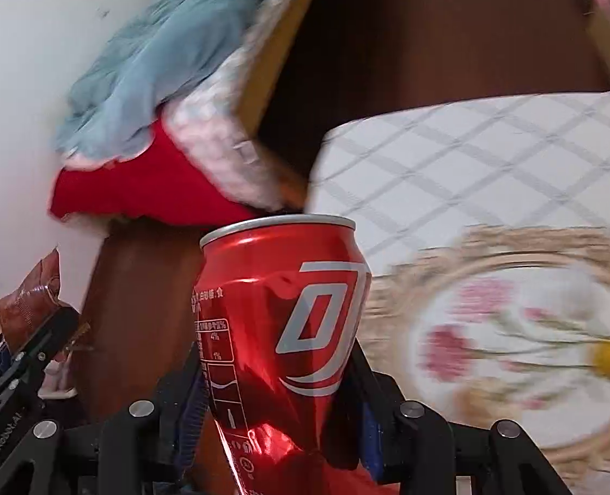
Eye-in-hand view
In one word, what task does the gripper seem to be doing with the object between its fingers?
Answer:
Grasping
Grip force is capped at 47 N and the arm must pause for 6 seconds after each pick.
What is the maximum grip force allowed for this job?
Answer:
The maximum grip force allowed is 47 N.
How far off is point (123, 169) from whoever took this picture? Use a full sentence.
Answer:
The range from the camera to point (123, 169) is 34.8 inches.
The white checked cloth at (469, 149) vs the dented red soda can at (288, 378): is the first one farther from the camera? (Y/N)
Answer:
Y
Based on this photo, what's the distance between the wrapper at (31, 303) and the white checked cloth at (469, 149)? Use a full sentence.
Answer:
Taking depth into account, the wrapper at (31, 303) and the white checked cloth at (469, 149) are 15.3 inches apart.
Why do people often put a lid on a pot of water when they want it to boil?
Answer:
A lid traps heat and steam, so the water boils sooner.
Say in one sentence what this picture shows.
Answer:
The picture shows a black gripper holding a crumpled red drink can in a room with a flower-patterned surface and a bed.
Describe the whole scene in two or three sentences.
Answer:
A black gripper holds a dented red drink can with white lettering. Behind it is a surface with a white lattice pattern and a floral design in an ornate frame. Further back are a dark reddish-brown floor and a bed with blue and pink bedding and red fabric.
